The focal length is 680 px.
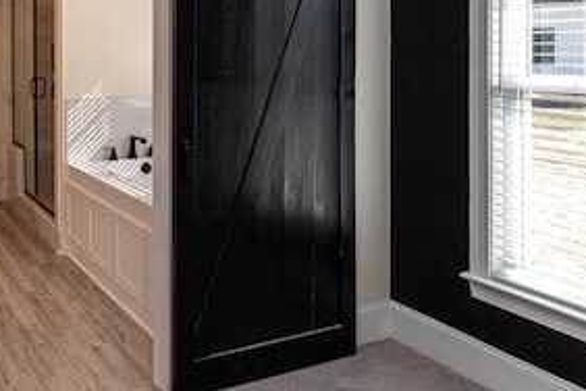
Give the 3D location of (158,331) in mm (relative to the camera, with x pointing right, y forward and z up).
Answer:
(-568, 2887, -560)

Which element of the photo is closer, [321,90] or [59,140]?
[321,90]

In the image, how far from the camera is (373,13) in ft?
10.9

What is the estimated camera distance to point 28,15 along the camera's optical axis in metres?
5.42

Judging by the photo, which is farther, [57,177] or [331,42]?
[57,177]

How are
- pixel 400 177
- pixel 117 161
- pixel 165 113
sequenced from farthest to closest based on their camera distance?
pixel 117 161, pixel 400 177, pixel 165 113

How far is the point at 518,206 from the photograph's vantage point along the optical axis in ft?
9.69

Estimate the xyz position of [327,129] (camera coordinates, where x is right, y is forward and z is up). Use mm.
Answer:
(141, 3125, 300)

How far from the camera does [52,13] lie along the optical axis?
4705mm

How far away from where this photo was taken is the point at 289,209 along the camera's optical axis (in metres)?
3.05

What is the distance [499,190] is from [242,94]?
1116mm

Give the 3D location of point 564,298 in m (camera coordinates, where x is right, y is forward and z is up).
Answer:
(0.97, 2.81, -0.36)

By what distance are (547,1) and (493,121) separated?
515 mm

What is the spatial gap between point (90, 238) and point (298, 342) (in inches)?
66.4

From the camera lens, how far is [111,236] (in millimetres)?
3841

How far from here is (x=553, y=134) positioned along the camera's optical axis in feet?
9.18

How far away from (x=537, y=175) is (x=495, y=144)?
204 mm

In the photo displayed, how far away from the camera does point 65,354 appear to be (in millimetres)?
3185

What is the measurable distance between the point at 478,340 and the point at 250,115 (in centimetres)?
135

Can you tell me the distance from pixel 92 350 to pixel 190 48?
155 centimetres

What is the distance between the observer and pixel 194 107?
2690 millimetres

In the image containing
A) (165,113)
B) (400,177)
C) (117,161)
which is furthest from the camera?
(117,161)

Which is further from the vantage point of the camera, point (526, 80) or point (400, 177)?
point (400, 177)
